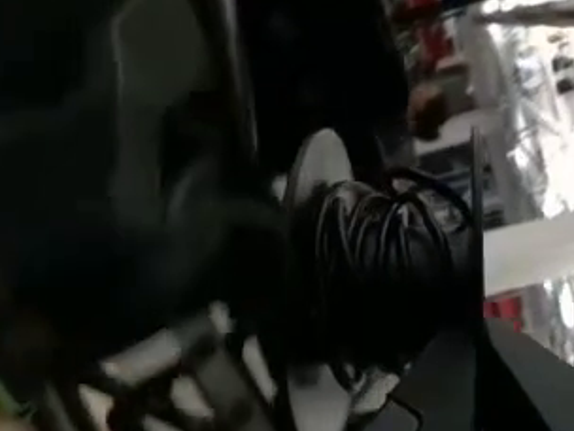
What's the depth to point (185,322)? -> Approx. 14.0 centimetres.
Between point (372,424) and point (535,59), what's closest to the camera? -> Point (372,424).
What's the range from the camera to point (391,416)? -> Approx. 6.7 centimetres.
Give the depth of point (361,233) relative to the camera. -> Approx. 12.5 centimetres.
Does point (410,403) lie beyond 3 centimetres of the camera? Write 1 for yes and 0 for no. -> 1
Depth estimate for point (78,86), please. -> Approx. 12.0 centimetres.
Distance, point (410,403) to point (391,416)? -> Approx. 0.4 centimetres.
